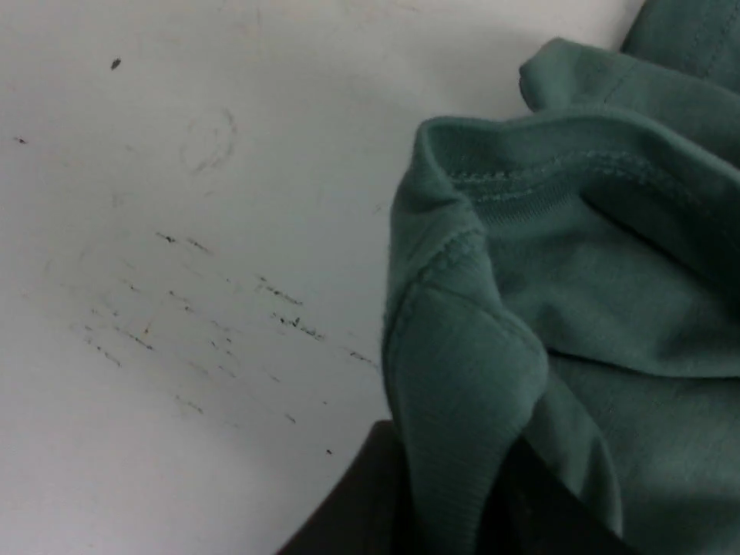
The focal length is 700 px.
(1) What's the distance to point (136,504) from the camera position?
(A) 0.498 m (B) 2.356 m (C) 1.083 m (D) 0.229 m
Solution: (D)
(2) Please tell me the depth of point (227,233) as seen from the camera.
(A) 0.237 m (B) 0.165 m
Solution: (A)
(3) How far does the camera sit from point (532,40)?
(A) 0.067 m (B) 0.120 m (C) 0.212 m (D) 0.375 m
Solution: (C)
